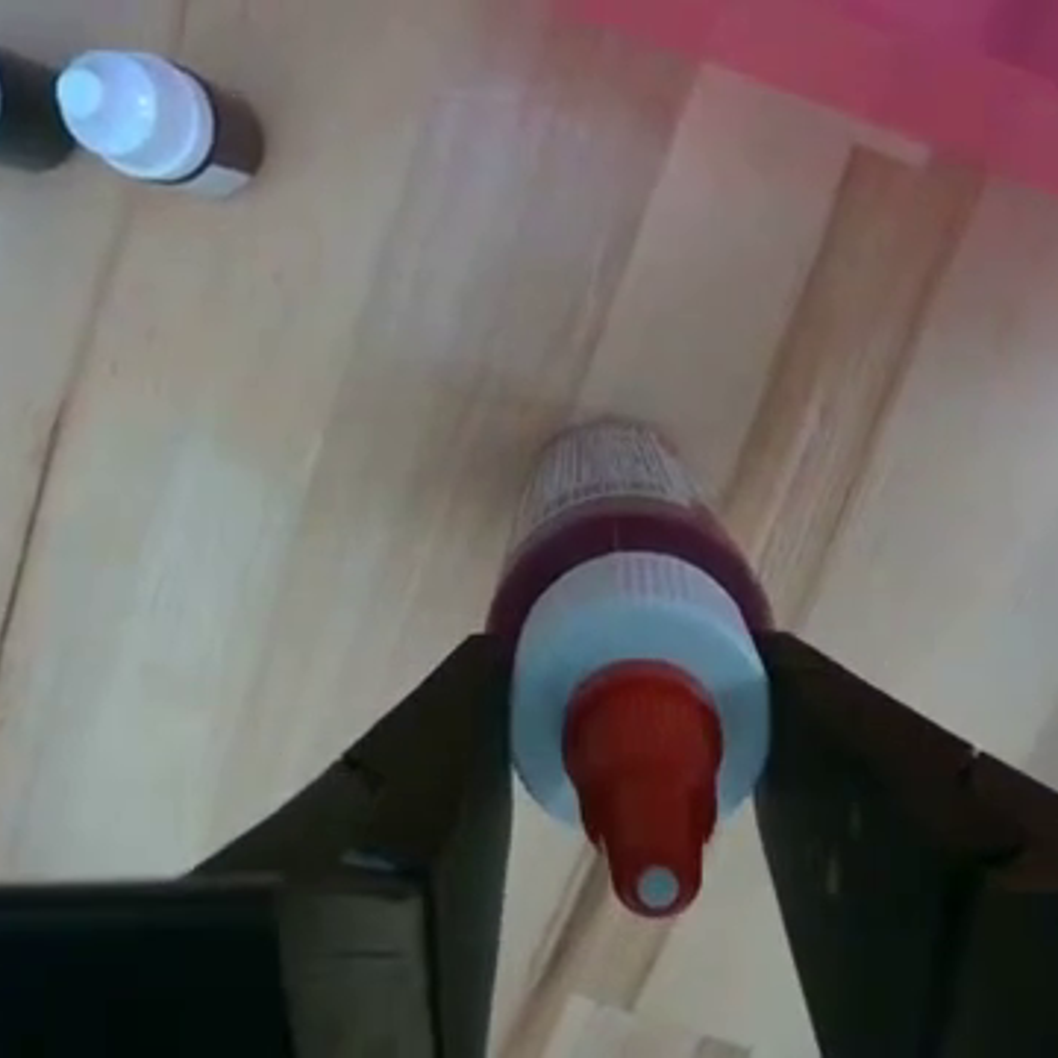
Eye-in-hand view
The cap at [642, 739] — how wide is it in reality? [mm] -> roughly 12 mm
